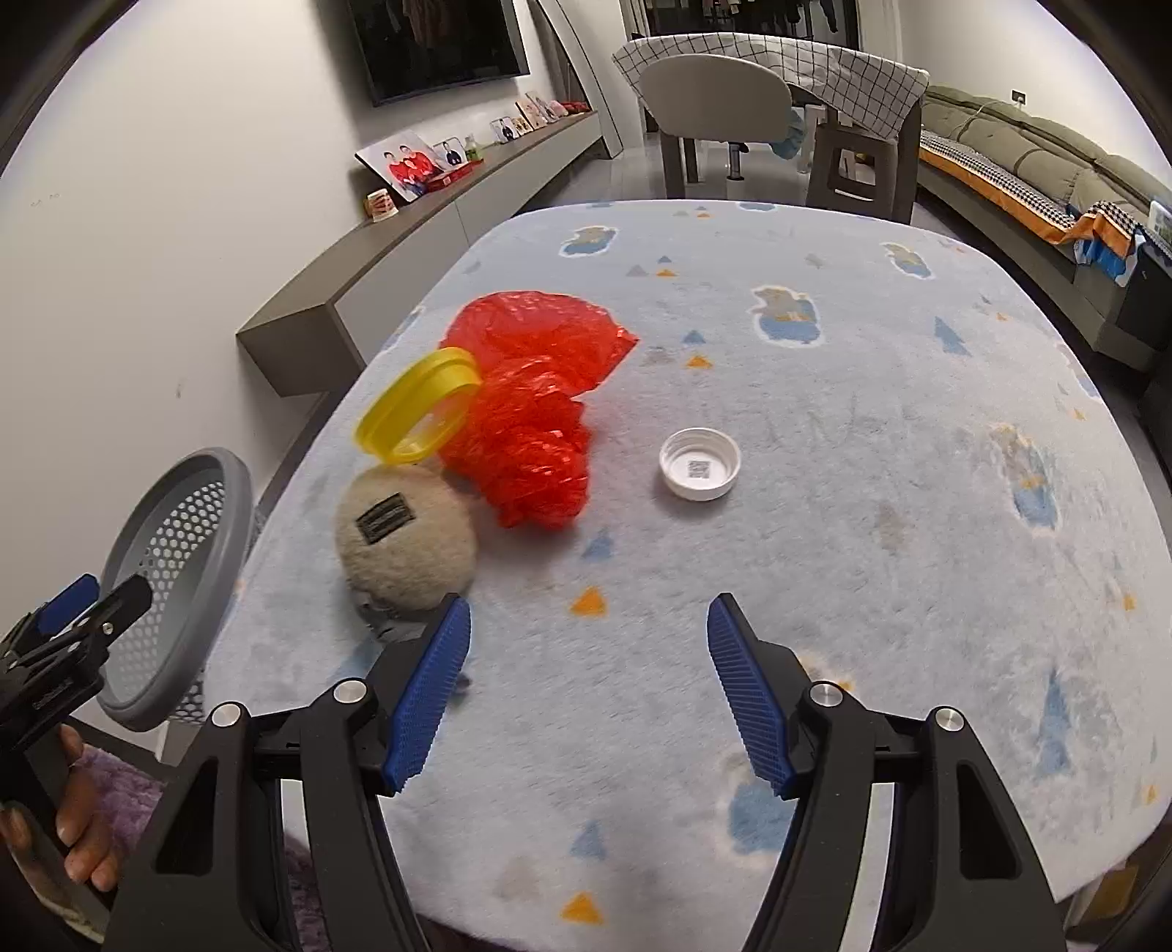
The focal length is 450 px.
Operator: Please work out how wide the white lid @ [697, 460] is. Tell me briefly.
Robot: Close to 0.042 m.
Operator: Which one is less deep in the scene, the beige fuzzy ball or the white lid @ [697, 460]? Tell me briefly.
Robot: The beige fuzzy ball is nearer the lens.
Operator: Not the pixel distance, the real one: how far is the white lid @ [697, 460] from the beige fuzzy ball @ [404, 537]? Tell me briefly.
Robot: Around 0.149 m, point to point.
